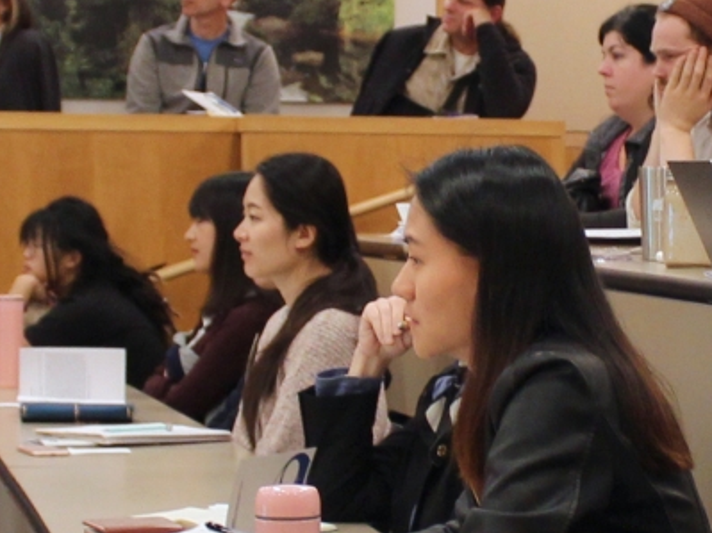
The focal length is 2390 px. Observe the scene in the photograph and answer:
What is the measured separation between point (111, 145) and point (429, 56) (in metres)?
1.33

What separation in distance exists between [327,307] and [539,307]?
160 cm

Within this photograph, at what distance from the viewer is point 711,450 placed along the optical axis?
10.8 feet

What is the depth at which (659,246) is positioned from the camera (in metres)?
3.90

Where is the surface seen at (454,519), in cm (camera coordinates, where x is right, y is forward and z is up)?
(12, 292, -31)

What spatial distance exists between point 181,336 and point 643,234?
7.17 ft

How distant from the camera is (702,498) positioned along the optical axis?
332 cm

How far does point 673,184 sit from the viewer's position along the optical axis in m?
3.71

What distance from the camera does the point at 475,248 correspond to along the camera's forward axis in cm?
278

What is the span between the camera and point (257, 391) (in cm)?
434

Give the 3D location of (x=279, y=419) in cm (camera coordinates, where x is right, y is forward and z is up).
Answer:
(-13, 413, -26)

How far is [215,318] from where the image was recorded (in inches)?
210

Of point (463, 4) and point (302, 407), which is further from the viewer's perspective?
point (463, 4)

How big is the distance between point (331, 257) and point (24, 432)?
2.21 feet

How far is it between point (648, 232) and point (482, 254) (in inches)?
49.2

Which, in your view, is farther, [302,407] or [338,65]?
[338,65]

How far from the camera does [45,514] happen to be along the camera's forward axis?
11.3 ft

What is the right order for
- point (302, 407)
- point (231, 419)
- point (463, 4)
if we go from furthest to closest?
point (463, 4)
point (231, 419)
point (302, 407)

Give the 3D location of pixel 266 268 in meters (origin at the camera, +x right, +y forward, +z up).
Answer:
(-0.16, 4.44, 0.00)

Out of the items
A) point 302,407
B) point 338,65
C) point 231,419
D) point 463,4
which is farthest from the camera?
point 338,65

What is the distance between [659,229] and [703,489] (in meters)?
0.66

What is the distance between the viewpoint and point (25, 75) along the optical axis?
24.3 feet

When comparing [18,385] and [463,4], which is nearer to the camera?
[18,385]
